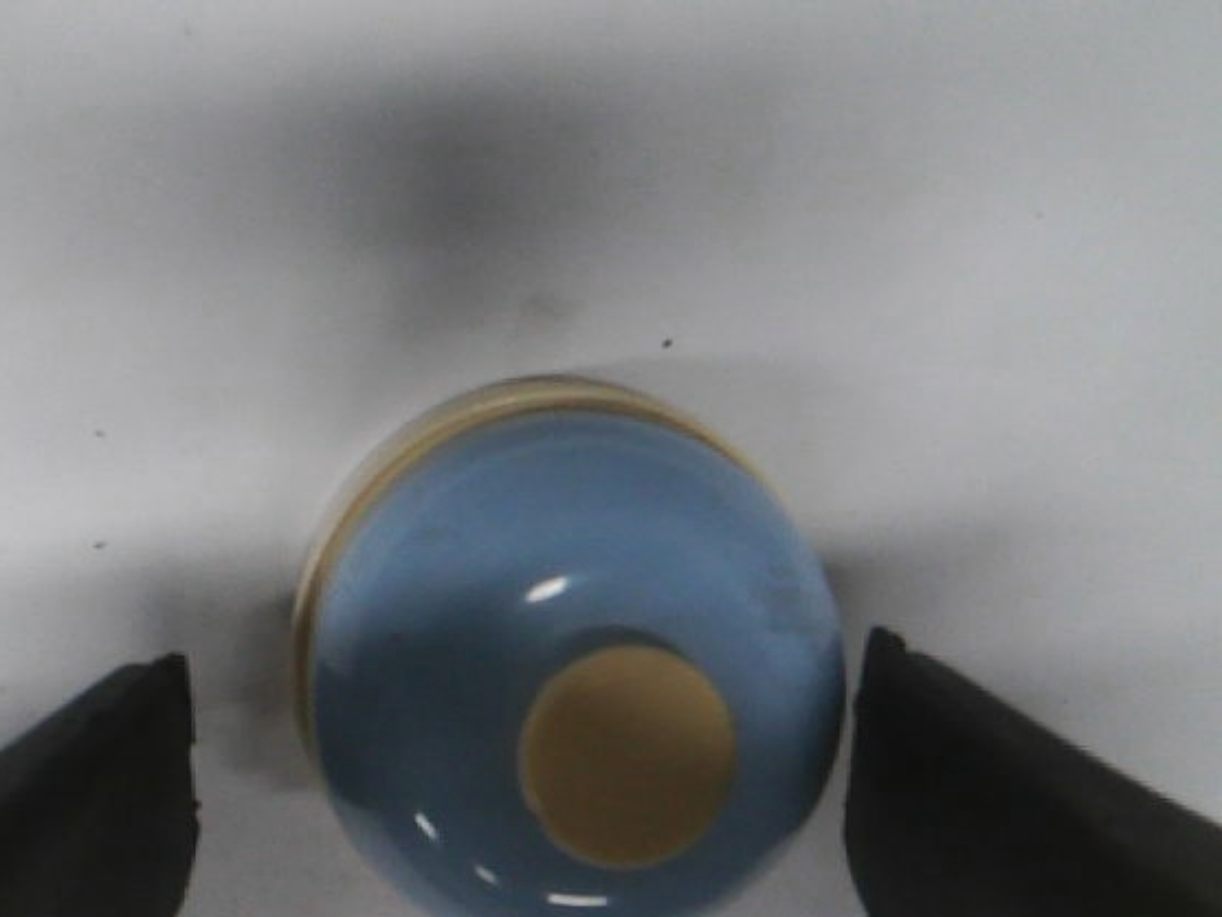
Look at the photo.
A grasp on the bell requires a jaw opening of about 55 mm.
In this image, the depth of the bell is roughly 97 mm.
